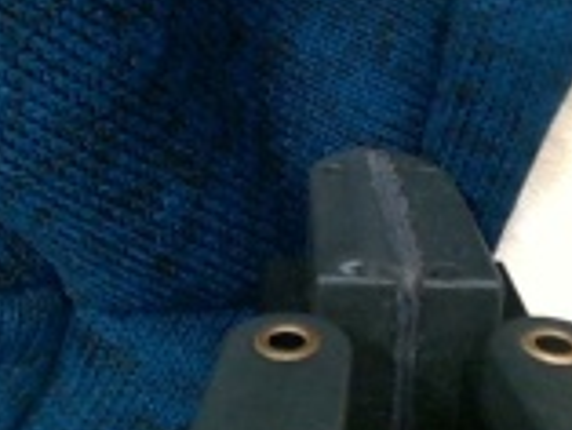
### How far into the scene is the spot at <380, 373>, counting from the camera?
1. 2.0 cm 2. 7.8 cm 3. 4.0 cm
2. 7.8 cm

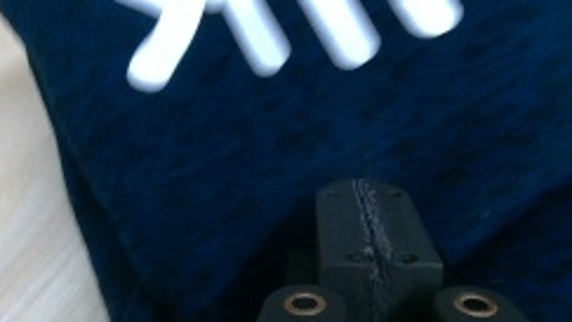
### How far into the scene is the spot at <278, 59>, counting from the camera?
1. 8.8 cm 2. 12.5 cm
2. 12.5 cm

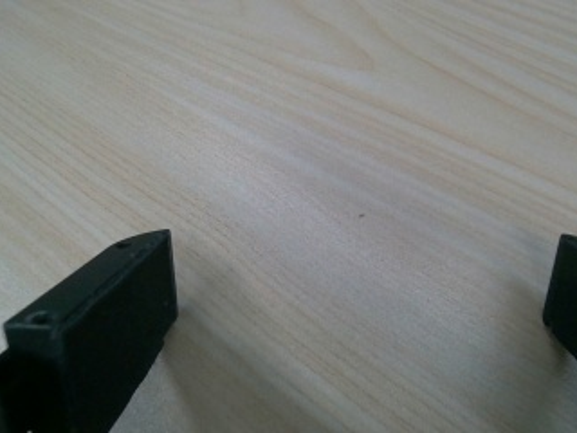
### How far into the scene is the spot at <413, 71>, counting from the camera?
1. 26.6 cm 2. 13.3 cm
2. 13.3 cm

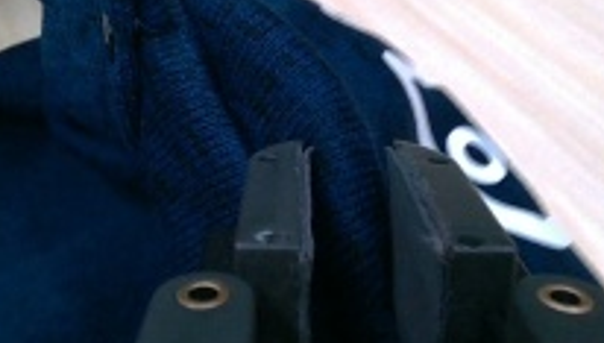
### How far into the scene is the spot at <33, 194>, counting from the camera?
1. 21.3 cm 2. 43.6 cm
1. 21.3 cm

